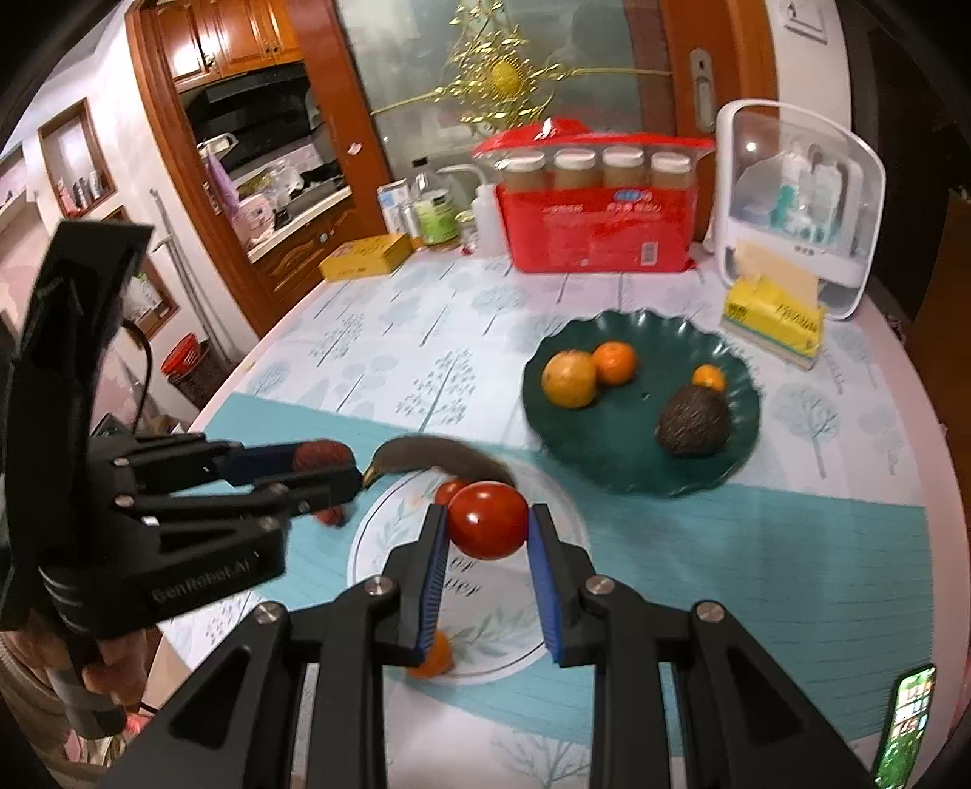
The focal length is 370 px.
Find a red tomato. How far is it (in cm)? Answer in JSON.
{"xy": [487, 518], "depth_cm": 11.2}
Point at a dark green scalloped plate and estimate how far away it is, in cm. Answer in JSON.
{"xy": [613, 456], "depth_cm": 31.0}
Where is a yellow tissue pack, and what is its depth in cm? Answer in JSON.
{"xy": [774, 316], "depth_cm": 32.3}
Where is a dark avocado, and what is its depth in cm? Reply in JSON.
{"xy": [693, 419], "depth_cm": 26.1}
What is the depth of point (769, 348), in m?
0.350
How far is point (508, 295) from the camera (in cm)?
52.2
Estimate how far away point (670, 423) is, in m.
0.275
